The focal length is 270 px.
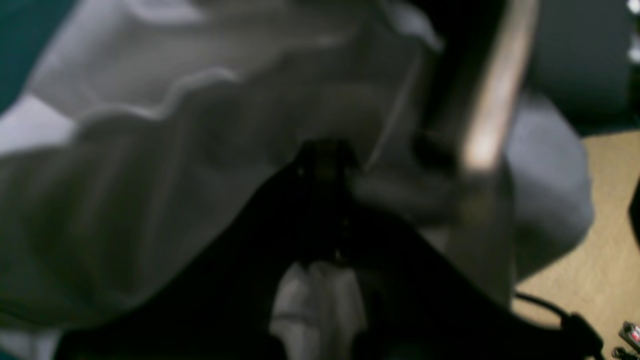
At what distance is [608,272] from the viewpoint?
3.364 feet

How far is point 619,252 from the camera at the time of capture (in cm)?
103.2

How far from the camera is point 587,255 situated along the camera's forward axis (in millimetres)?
1027

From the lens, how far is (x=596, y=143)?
1046 mm

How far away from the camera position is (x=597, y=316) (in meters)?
1.005

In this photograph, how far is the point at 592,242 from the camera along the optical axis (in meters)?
1.030

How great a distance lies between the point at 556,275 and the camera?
1.014m

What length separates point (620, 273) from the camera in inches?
40.42
